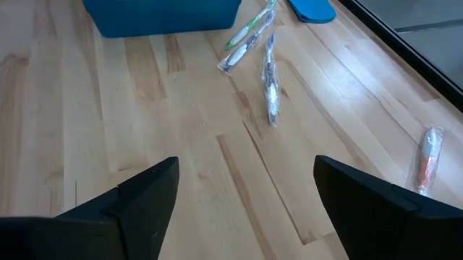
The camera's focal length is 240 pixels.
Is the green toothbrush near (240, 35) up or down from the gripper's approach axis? up
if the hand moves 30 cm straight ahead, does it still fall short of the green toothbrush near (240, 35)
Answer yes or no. yes
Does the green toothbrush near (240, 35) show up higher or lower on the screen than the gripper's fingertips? higher
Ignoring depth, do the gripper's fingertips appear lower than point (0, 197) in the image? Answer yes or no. no
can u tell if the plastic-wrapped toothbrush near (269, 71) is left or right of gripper right
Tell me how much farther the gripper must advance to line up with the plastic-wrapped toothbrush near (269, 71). 28.8 cm
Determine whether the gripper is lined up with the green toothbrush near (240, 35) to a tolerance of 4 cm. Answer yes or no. no
